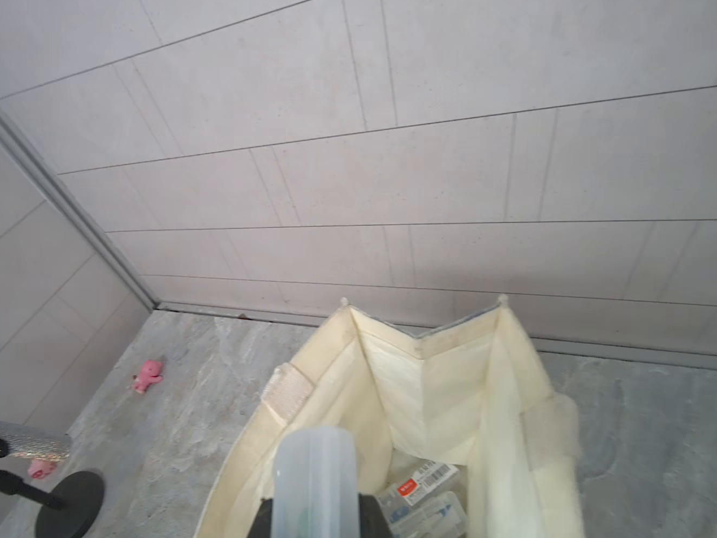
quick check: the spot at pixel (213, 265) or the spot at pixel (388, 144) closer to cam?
spot at pixel (388, 144)
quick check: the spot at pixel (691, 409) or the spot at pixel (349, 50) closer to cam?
spot at pixel (349, 50)
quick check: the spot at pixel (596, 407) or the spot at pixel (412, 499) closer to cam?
spot at pixel (412, 499)
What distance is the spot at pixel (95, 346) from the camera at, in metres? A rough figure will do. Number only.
0.74
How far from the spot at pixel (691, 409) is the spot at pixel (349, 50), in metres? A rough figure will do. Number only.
0.57
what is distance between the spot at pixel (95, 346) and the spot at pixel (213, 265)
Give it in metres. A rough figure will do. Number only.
0.34
